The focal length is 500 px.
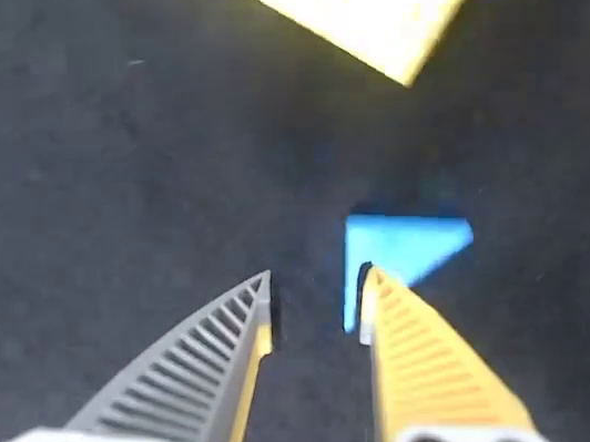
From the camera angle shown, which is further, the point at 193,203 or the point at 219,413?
the point at 193,203

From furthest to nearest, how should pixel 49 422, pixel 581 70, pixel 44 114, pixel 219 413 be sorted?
1. pixel 49 422
2. pixel 44 114
3. pixel 581 70
4. pixel 219 413

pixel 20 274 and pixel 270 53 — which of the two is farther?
pixel 20 274

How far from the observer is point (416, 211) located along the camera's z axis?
0.471 feet

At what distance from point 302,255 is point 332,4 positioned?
71mm

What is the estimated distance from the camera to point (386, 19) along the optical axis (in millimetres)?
119

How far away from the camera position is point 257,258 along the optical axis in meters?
0.156

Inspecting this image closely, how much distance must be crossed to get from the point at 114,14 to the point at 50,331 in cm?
10.8

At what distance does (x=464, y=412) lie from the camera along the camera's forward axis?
8.3 cm

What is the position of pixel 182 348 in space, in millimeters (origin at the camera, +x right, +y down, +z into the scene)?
(-22, 25, 100)

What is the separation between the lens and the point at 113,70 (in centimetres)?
14.1

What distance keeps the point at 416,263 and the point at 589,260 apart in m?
0.049

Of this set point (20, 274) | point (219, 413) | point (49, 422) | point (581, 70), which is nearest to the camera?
point (219, 413)

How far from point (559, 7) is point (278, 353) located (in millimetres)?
127

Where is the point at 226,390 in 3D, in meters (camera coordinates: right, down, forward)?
(-0.012, 0.030, 0.091)

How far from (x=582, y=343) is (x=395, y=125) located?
0.289 ft

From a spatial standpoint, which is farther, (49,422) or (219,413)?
(49,422)

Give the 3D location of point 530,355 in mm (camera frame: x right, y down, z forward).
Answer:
(72, 41, 156)

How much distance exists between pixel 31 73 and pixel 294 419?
137 millimetres

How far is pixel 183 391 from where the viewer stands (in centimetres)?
8.9

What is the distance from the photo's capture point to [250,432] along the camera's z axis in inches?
7.15

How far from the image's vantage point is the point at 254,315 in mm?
113

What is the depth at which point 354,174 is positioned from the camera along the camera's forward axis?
5.59 inches
